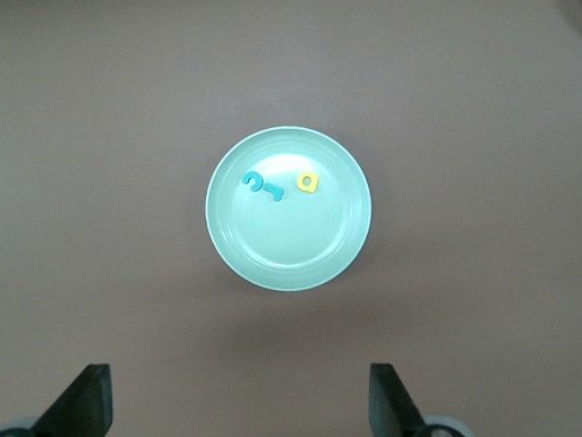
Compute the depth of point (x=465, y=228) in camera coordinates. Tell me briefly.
The camera is separated from point (x=465, y=228) by 55.5 cm.
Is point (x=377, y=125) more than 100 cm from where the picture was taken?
no
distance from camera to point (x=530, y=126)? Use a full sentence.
Relative to the camera, point (x=530, y=126) sits at a depth of 54.5 cm.
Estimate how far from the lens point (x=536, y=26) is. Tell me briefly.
The camera depth at point (x=536, y=26) is 53.2 cm.
